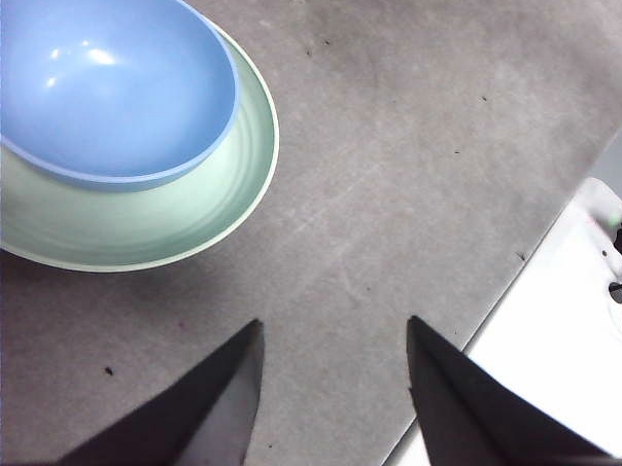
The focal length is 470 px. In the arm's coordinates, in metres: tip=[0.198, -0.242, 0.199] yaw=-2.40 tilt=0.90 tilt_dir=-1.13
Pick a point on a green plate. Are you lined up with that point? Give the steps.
Green plate: pixel (60, 224)
Going straight down, the gripper lands at: (233, 406)
Error right in the picture ≈ -0.105 m
Error up in the picture ≈ 0.082 m
Picture right, in the arm's axes = (cos(yaw), sin(yaw)) = (cos(-2.40), sin(-2.40)) = (-0.737, -0.675)
Picture up, in the arm's axes = (-sin(yaw), cos(yaw)) = (0.675, -0.737)
Move = error right × picture right + error up × picture up = -0.105 × (-0.737, -0.675) + 0.082 × (0.675, -0.737) = (0.133, 0.010) m
New position = tip + move = (0.198, -0.242) + (0.133, 0.010) = (0.331, -0.232) m
Length of the move = √(0.133² + 0.010²) = 0.133 m
Lined up (within 0.02 m)? 0.133 ≥ 0.02, so no
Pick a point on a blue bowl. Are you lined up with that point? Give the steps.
Blue bowl: pixel (119, 79)
Going straight down, the gripper lands at: (233, 406)
Error right in the picture ≈ -0.095 m
Error up in the picture ≈ 0.181 m
Picture right, in the arm's axes = (cos(yaw), sin(yaw)) = (cos(-2.40), sin(-2.40)) = (-0.737, -0.675)
Picture up, in the arm's axes = (-sin(yaw), cos(yaw)) = (0.675, -0.737)
Move = error right × picture right + error up × picture up = -0.095 × (-0.737, -0.675) + 0.181 × (0.675, -0.737) = (0.192, -0.069) m
New position = tip + move = (0.198, -0.242) + (0.192, -0.069) = (0.390, -0.311) m
Length of the move = √(0.192² + (-0.069)²) = 0.204 m
Lined up (within 0.02 m)? 0.204 ≥ 0.02, so no
